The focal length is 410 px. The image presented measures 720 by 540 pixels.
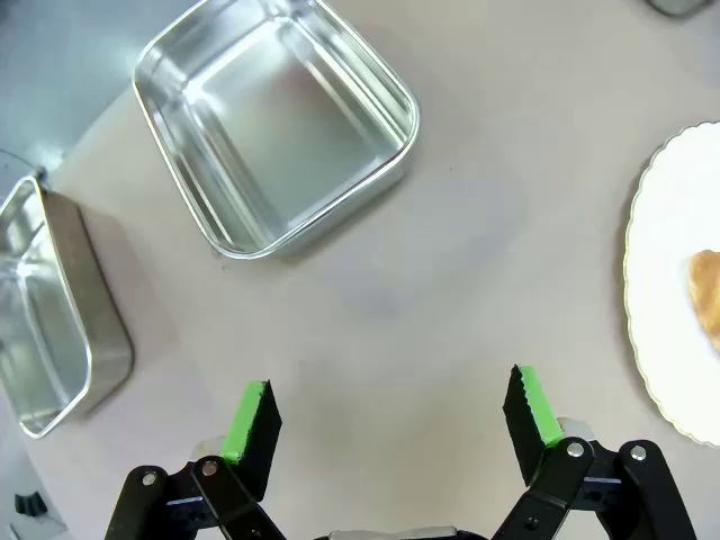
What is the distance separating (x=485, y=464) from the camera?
0.220 m

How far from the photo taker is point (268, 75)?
0.262 metres

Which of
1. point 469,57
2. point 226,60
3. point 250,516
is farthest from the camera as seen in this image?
point 226,60

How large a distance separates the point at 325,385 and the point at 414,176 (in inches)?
5.41

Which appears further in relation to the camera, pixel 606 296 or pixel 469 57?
pixel 469 57

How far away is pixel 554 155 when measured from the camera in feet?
0.744

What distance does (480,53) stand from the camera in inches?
9.41

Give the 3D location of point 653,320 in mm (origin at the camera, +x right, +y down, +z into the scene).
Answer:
(173, 26, 197)

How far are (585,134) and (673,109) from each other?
0.084 metres

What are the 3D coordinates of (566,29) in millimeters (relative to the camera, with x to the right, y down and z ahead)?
(148, -177, 229)

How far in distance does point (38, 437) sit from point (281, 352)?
20.5 cm

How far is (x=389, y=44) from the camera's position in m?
0.250

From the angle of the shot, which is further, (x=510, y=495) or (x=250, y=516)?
(x=510, y=495)

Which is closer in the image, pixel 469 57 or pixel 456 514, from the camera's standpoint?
pixel 456 514

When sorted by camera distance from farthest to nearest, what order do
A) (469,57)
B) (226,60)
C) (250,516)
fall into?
(226,60)
(469,57)
(250,516)

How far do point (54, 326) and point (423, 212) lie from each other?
31.9 centimetres

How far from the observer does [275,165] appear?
25.5 cm

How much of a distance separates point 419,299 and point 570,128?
0.485 feet

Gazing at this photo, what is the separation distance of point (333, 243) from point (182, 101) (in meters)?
0.156

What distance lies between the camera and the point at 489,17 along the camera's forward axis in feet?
0.786

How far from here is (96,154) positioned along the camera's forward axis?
288 mm

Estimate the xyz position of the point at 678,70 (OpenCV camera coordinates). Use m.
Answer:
(0.242, -0.156, 0.211)

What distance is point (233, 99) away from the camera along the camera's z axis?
264 millimetres
